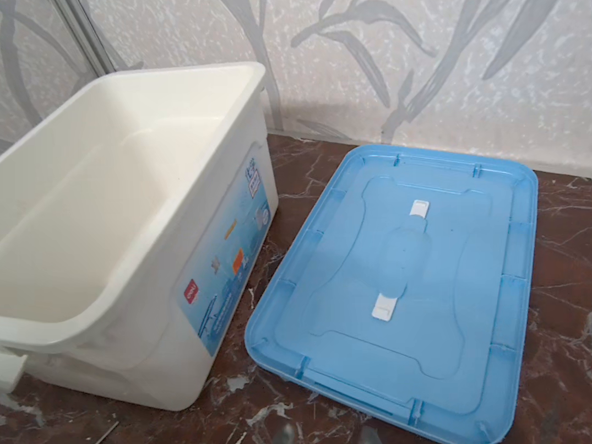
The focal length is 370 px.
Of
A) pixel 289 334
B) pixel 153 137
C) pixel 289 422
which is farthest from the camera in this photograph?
pixel 153 137

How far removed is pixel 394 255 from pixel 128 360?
0.900ft

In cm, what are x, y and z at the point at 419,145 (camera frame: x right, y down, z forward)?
(19.3, -11.0, 56.8)

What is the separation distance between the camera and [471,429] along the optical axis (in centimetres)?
28.0

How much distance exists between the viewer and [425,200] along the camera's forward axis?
0.454m

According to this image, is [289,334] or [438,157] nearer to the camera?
[289,334]

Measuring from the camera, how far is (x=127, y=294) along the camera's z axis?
23.1cm

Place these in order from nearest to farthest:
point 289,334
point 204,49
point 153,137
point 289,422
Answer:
point 289,422 < point 289,334 < point 153,137 < point 204,49

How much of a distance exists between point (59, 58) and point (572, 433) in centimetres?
93.0

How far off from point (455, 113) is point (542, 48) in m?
0.123

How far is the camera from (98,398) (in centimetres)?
38.0

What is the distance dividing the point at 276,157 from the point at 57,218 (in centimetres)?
30.3

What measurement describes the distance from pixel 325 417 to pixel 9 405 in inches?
12.97

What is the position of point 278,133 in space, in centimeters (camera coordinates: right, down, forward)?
(-2.9, -14.9, 68.6)

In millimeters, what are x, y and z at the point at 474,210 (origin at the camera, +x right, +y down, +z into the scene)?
(212, -12, 426)

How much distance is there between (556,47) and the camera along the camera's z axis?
15.99 inches

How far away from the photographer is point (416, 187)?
47.5 centimetres

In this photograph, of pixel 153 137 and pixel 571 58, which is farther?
pixel 153 137

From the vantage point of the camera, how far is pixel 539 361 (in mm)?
305

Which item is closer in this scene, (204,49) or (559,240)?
(559,240)

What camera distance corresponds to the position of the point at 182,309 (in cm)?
30.8

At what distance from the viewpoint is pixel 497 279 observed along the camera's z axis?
36.0 centimetres

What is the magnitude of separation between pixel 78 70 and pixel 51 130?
437 millimetres
